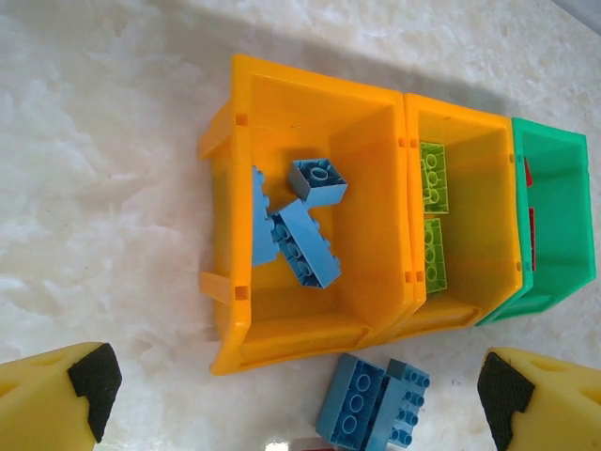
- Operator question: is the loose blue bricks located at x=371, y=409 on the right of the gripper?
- Yes
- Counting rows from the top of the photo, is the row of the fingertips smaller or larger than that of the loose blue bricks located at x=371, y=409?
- Smaller
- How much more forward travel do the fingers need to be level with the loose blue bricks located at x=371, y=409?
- 12.6cm
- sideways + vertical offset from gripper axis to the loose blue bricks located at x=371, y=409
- Right 5.8cm, down 18.0cm
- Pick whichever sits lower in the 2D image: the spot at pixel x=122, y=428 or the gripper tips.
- The spot at pixel x=122, y=428
